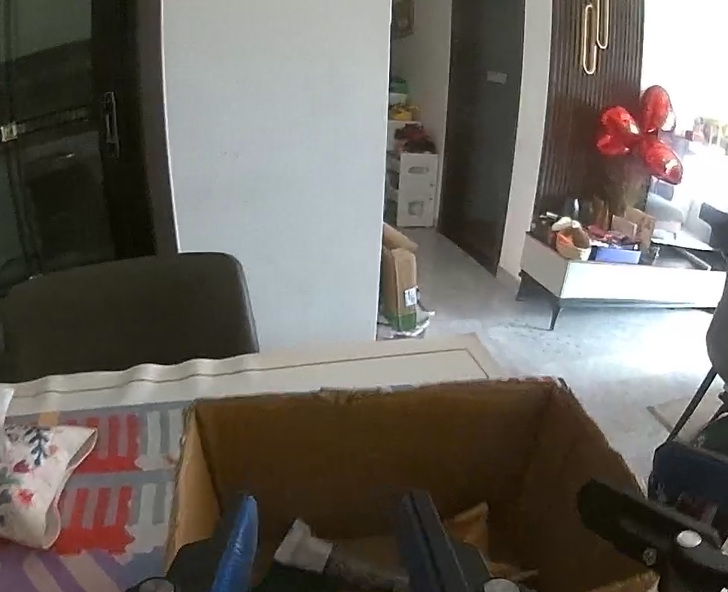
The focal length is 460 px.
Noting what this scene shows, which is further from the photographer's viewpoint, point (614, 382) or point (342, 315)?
point (614, 382)

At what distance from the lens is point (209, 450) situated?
0.26 metres

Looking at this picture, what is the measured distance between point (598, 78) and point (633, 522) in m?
2.62

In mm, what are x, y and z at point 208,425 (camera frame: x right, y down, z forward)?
(-90, 73, 249)

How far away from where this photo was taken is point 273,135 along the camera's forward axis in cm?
119.4

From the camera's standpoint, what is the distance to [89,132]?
3.655 feet

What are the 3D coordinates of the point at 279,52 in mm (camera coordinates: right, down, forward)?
(-205, -659, 1100)

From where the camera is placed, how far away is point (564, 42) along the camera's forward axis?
1.98m

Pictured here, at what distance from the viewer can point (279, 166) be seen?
48.65 inches

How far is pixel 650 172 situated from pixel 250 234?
210.8cm

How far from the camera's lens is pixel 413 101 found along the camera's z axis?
12.354 ft

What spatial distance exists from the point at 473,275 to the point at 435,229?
3.063ft

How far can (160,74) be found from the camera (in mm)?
1027

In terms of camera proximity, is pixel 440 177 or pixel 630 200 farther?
pixel 440 177

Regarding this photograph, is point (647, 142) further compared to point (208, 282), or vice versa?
point (647, 142)

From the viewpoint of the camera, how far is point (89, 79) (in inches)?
41.36

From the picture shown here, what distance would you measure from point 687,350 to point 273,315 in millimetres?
2313
